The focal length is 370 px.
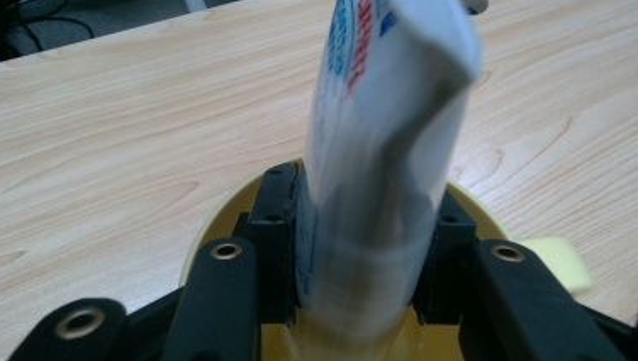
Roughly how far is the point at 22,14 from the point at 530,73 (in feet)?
5.78

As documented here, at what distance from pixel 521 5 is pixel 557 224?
22.6 centimetres

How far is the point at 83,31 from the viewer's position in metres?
1.31

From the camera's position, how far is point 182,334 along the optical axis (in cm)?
5.1

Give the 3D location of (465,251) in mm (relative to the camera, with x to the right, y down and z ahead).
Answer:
(31, 15, 79)

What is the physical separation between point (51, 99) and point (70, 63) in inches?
1.50

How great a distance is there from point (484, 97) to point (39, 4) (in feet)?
5.80

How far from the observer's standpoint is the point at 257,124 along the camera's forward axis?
0.25 m

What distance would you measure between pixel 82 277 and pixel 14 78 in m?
0.18

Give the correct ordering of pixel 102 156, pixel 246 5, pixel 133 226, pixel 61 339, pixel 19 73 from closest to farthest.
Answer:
pixel 61 339 < pixel 133 226 < pixel 102 156 < pixel 19 73 < pixel 246 5

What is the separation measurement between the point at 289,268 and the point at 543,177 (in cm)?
21.4

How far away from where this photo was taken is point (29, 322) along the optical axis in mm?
176

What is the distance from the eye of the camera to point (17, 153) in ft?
0.75

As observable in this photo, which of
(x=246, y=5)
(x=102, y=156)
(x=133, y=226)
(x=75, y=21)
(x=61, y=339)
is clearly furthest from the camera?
(x=75, y=21)

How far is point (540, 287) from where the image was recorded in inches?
2.46

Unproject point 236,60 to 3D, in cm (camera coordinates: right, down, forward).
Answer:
(-6.4, -9.4, 28.4)

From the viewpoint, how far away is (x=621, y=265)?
20.4 cm

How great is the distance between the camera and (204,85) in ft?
0.88

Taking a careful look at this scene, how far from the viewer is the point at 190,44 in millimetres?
293

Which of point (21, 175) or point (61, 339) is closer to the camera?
point (61, 339)

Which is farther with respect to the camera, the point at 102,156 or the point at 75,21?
the point at 75,21

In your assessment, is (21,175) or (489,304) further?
(21,175)

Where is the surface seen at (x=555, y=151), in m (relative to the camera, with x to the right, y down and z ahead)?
(0.155, -0.019, 0.244)
